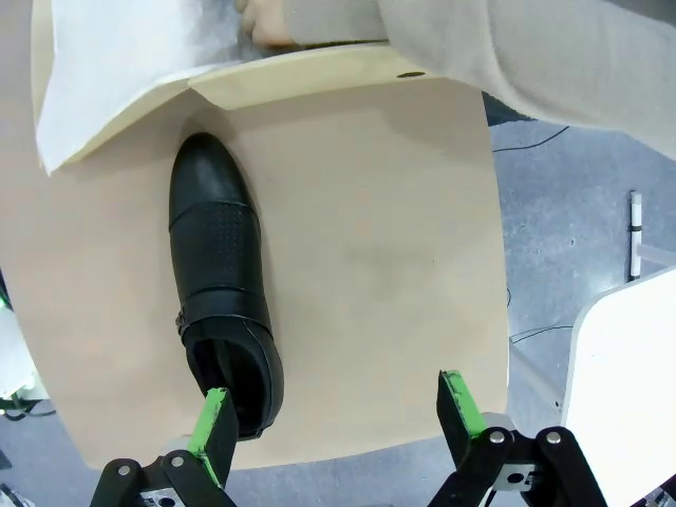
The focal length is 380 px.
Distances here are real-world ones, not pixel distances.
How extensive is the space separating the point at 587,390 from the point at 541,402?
4.171 ft

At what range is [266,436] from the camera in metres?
0.416

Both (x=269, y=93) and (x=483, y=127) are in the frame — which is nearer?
(x=269, y=93)

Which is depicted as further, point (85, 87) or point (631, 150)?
point (631, 150)

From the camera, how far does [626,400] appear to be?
1.439 ft

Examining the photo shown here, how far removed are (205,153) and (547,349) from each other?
5.069ft

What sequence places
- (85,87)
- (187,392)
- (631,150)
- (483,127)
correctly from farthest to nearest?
(631,150) > (187,392) > (483,127) > (85,87)

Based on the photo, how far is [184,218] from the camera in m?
0.312

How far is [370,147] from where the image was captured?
34.9 cm

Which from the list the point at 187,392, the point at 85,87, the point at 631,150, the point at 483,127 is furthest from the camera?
the point at 631,150

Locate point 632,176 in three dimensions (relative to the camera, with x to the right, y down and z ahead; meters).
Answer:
(1.261, -0.365, 1.251)

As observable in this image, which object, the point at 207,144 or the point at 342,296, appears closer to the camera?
the point at 207,144

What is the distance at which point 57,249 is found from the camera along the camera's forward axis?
0.358 meters

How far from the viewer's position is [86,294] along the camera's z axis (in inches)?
14.59

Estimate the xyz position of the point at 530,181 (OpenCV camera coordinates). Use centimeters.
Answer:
(70.6, -29.5, 124.2)

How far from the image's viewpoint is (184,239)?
310 millimetres

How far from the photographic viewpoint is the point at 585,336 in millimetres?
403

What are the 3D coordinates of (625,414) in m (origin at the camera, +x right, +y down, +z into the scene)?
(0.460, 0.241, 0.447)

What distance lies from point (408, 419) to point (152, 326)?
1.013ft

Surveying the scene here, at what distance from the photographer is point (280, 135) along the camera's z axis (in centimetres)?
34.3

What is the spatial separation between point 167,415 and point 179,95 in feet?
1.182

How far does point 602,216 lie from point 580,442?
119.2cm

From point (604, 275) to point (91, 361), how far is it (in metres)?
1.725
